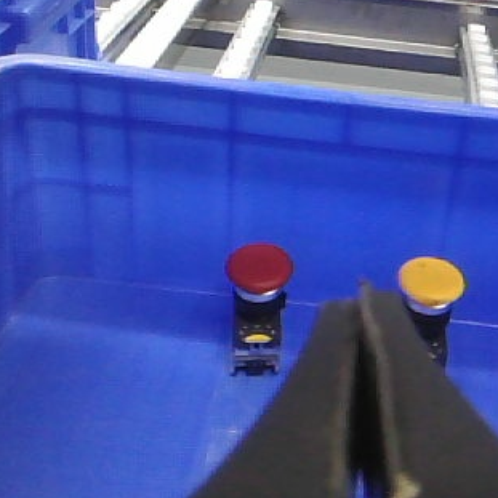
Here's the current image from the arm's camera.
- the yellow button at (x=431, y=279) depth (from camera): 0.44 metres
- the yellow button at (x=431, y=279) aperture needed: 0.04 metres
